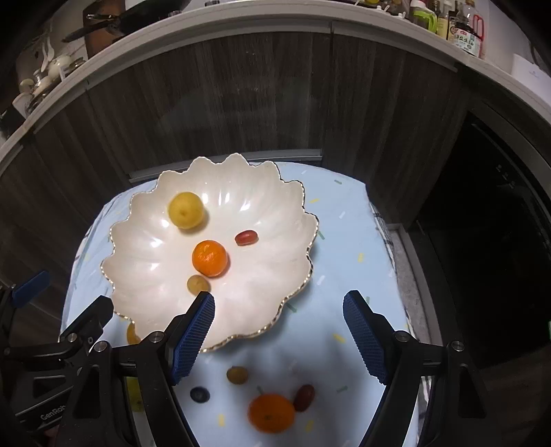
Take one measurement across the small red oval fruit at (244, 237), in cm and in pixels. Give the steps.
True size ≈ 3.1 cm
Opposite edges: (235, 240), (257, 234)
Size in the image = √((257 - 235)² + (240 - 234)²) = 23 px
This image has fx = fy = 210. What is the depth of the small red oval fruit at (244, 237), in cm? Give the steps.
Distance = focal length · true size / size in the image = 210 · 3.1 / 23 = 28.3 cm
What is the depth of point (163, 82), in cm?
31.8
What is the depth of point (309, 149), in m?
0.51
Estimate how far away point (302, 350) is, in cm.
20.9
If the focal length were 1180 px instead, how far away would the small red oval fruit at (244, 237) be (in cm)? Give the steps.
Distance = focal length · true size / size in the image = 1180 · 3.1 / 23 = 159.0 cm
